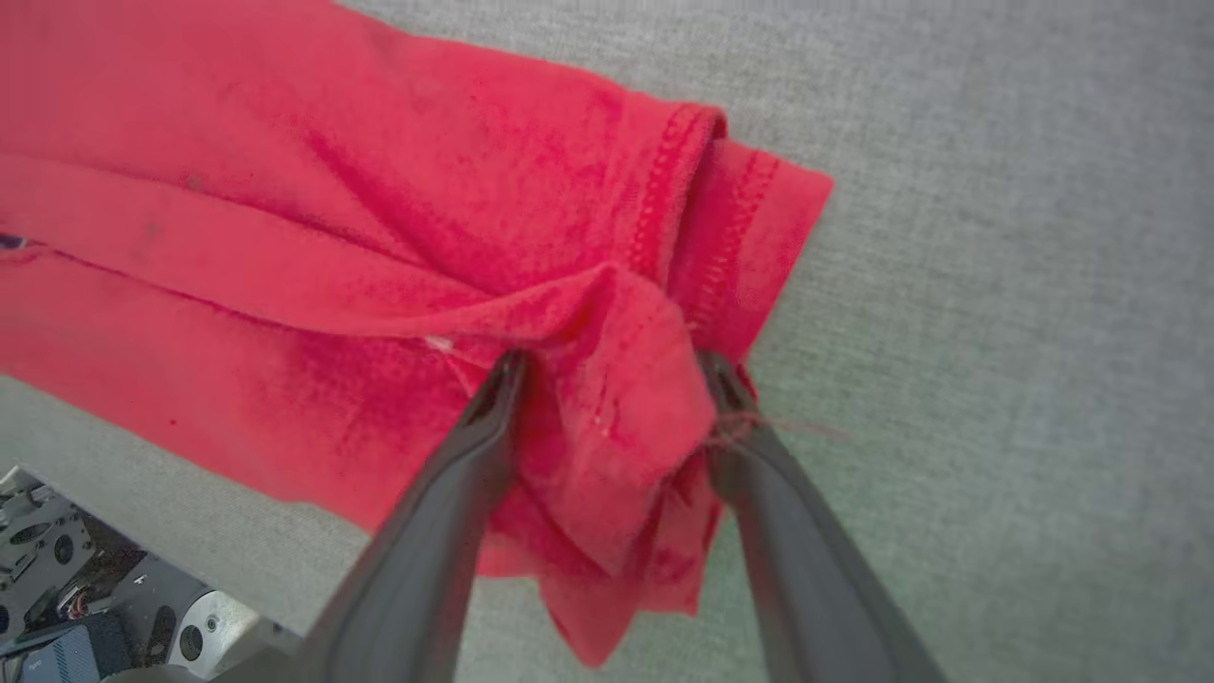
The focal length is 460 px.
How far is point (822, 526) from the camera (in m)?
0.067
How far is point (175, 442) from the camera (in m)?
0.128
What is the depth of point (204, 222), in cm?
11.8
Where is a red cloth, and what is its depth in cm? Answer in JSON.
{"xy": [335, 202], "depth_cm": 11.3}
